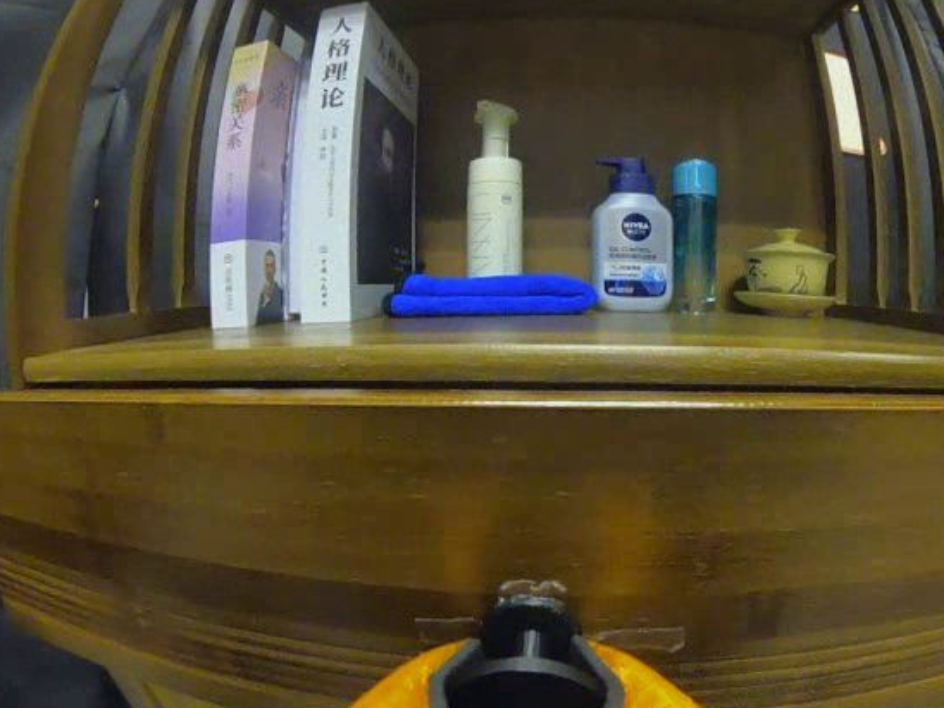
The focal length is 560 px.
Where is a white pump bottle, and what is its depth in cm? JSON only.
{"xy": [495, 197], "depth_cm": 39.5}
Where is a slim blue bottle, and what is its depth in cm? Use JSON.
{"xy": [695, 235], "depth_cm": 40.7}
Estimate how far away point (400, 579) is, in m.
0.153
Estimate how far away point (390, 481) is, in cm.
14.4
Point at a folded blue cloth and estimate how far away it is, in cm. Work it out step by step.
Pixel: (493, 288)
Edge pixels: (389, 297), (594, 294)
Size in the image = sqrt((594 - 389)**2 + (297 - 294)**2) = 205 px
Actual size ~ 13.5 cm
Distance from the camera = focal length * actual size / size in the image = 560 * 13.5 / 205 = 36.9 cm
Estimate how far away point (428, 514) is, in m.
0.146
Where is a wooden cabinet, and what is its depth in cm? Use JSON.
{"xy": [562, 507], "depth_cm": 14.4}
